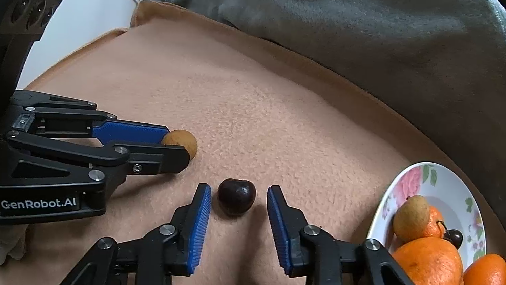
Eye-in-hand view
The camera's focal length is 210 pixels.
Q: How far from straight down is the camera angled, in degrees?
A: 34
